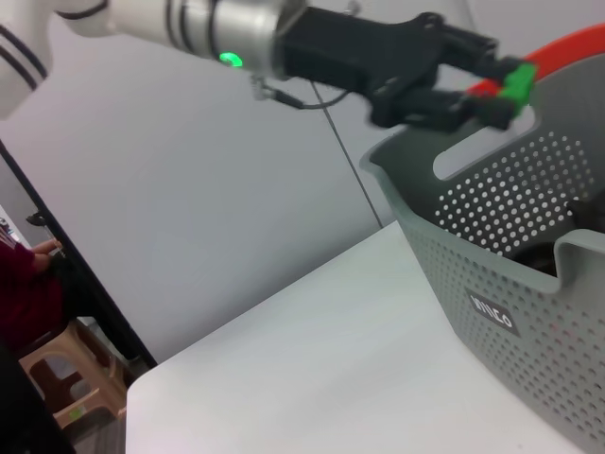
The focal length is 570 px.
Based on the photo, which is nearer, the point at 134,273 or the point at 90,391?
the point at 134,273

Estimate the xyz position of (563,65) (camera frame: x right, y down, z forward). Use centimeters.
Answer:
(23.0, -14.8, 52.1)

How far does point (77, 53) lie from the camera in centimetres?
69.5

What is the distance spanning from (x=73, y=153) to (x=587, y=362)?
0.642 metres

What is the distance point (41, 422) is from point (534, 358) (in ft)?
2.269

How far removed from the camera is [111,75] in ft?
2.331

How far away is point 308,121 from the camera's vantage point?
2.561ft

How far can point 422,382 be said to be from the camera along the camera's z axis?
502 mm

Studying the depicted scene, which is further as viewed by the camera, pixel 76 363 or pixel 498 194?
pixel 76 363

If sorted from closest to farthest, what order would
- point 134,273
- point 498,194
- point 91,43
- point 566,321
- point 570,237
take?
point 570,237 → point 566,321 → point 498,194 → point 91,43 → point 134,273

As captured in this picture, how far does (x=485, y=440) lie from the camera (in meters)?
0.416

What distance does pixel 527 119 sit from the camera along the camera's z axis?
32.58 inches

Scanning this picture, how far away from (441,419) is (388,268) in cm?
28.0

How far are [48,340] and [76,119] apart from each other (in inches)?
64.88

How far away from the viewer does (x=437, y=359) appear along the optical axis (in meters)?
0.518

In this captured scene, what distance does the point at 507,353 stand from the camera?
38.8 cm

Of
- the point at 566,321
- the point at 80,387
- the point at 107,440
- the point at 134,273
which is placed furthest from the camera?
the point at 80,387

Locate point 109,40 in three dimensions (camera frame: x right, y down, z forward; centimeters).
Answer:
(-24.0, -22.9, 69.7)

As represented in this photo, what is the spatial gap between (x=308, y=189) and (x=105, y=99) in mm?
288

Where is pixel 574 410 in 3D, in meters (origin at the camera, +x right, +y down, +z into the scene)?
(0.156, 0.105, 0.339)

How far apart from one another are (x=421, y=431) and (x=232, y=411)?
229 millimetres

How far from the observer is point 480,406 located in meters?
0.447

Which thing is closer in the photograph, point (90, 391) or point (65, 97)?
point (65, 97)
